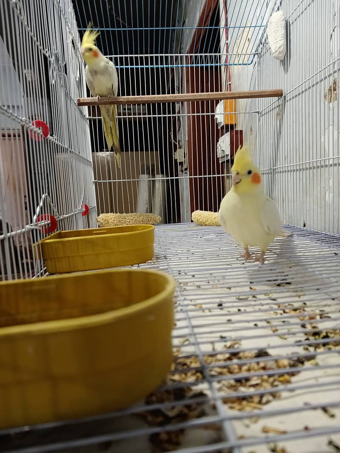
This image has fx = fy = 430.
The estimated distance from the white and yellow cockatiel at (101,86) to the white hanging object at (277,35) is 36 cm.
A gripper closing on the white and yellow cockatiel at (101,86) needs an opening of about 6 cm.
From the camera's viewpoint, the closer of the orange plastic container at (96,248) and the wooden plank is the orange plastic container.
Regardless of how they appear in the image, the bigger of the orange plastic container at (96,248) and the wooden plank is the wooden plank.
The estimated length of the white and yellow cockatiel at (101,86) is 30 cm.
